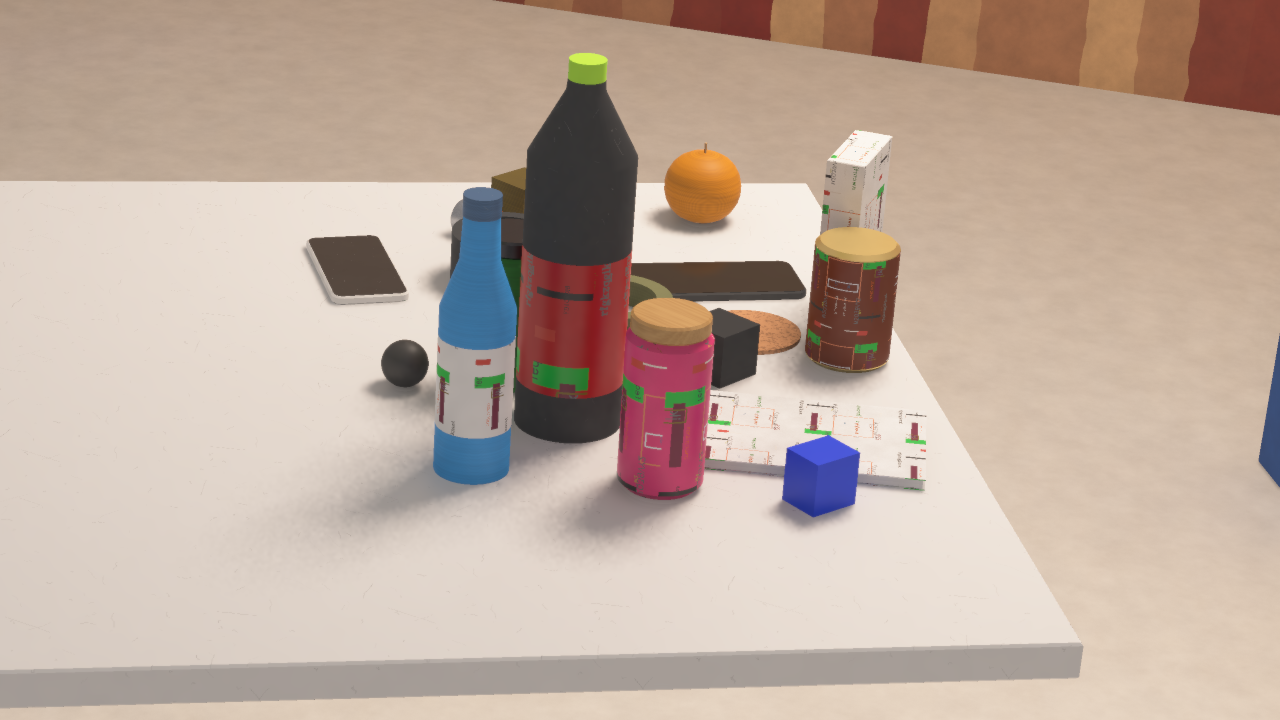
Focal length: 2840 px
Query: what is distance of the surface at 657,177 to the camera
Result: Around 500 cm.
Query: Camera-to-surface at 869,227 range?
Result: Around 252 cm.
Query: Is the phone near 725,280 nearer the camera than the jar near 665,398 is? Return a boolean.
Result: False
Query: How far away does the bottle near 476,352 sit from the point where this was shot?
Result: Around 217 cm.
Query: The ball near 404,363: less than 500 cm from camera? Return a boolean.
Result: True
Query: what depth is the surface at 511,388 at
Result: Around 220 cm.
